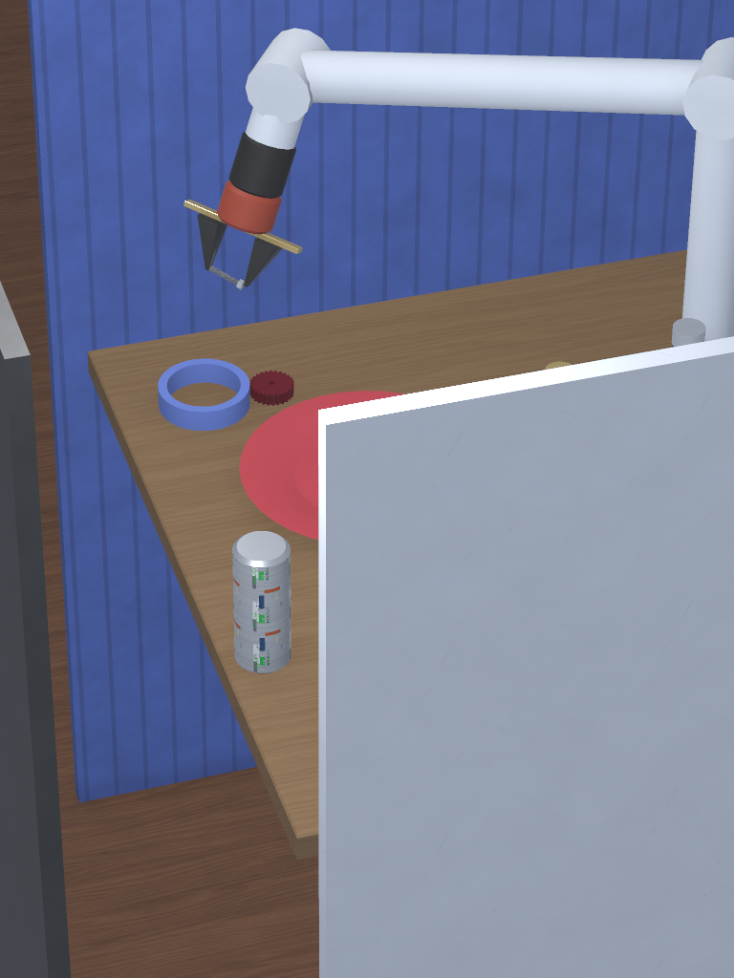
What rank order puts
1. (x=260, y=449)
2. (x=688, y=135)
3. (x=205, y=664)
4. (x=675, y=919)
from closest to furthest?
(x=675, y=919)
(x=260, y=449)
(x=688, y=135)
(x=205, y=664)

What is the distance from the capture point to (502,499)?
2603 mm

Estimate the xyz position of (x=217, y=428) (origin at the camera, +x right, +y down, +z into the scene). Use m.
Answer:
(-0.153, -0.062, 3.402)

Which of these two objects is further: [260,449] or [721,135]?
[260,449]

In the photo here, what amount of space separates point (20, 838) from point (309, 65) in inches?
34.66

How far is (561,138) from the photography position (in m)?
3.713

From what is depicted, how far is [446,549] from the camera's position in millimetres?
2616

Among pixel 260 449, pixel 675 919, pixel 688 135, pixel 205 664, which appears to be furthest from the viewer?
pixel 205 664

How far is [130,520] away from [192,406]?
1.571ft

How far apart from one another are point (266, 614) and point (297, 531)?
0.210 meters

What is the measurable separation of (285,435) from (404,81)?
14.90 inches

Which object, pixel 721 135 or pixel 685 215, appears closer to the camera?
pixel 721 135

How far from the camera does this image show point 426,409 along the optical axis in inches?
99.44

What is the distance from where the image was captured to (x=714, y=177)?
3180mm

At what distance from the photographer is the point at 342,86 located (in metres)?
3.331

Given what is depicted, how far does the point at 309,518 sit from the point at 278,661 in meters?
0.224

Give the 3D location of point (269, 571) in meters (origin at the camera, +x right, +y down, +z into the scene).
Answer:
(-0.089, 0.075, 3.019)

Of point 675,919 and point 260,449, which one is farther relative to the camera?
point 260,449

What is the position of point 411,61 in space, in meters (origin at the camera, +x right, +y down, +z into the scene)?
(0.044, -0.424, 3.295)

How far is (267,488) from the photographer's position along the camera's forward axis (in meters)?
3.304

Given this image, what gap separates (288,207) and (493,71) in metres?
0.472

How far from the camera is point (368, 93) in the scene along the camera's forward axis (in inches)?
130.71

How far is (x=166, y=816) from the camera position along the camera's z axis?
13.333ft
